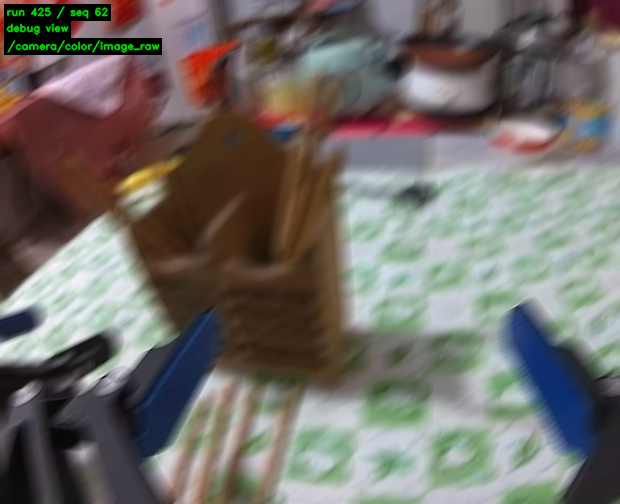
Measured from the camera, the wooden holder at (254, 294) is 22.3 centimeters away.
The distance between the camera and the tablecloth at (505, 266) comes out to 32.6 centimeters.
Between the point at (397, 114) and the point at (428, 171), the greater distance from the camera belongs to the point at (397, 114).
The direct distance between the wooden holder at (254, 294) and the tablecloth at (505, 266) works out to 25.9 centimeters.
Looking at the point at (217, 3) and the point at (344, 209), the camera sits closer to the point at (344, 209).
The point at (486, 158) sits 56.6 centimeters from the camera.
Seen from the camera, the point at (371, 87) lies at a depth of 77.5 centimeters.
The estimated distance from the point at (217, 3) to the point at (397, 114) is 200.4 centimeters.
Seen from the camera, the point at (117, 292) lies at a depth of 39.0 centimeters.
